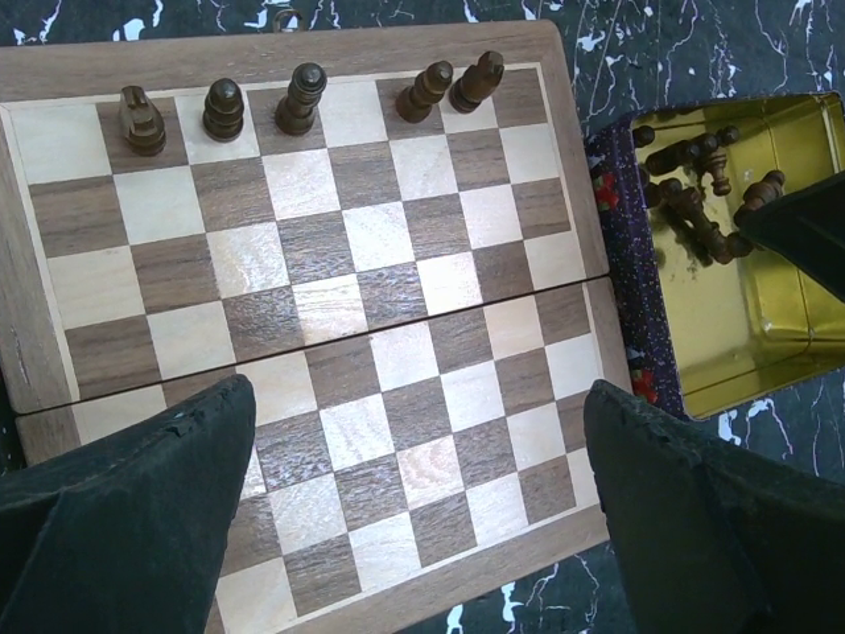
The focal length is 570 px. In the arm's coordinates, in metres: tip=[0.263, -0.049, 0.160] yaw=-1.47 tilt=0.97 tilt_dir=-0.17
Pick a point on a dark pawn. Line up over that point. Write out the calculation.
Dark pawn: pixel (295, 115)
Going straight down, the gripper lands at: (325, 371)
Gap right in the picture ≈ -0.017 m
Gap up in the picture ≈ 0.110 m
Picture right, in the arm's axes = (cos(yaw), sin(yaw)) = (cos(-1.47), sin(-1.47)) = (0.101, -0.995)
Picture up, in the arm's axes = (-sin(yaw), cos(yaw)) = (0.995, 0.101)
Move = gap right × picture right + gap up × picture up = -0.017 × (0.101, -0.995) + 0.110 × (0.995, 0.101) = (0.108, 0.028) m
Target = tip + move = (0.263, -0.049) + (0.108, 0.028) = (0.371, -0.021) m
Distance to move = √(0.108² + 0.028²) = 0.112 m
Already lined up (within 0.02 m)? 0.112 ≥ 0.02, so no
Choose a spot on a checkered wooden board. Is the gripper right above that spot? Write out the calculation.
Checkered wooden board: pixel (419, 462)
Going straight down, the gripper lands at: (325, 371)
Gap right in the picture ≈ 0.047 m
Gap up in the picture ≈ -0.045 m
Picture right, in the arm's axes = (cos(yaw), sin(yaw)) = (cos(-1.47), sin(-1.47)) = (0.101, -0.995)
Picture up, in the arm's axes = (-sin(yaw), cos(yaw)) = (0.995, 0.101)
Move = gap right × picture right + gap up × picture up = 0.047 × (0.101, -0.995) + (-0.045) × (0.995, 0.101) = (-0.040, -0.051) m
Target = tip + move = (0.263, -0.049) + (-0.040, -0.051) = (0.223, -0.100) m
Distance to move = √((-0.040)² + (-0.051)²) = 0.065 m
Lined up (within 0.02 m)? 0.065 ≥ 0.02, so no
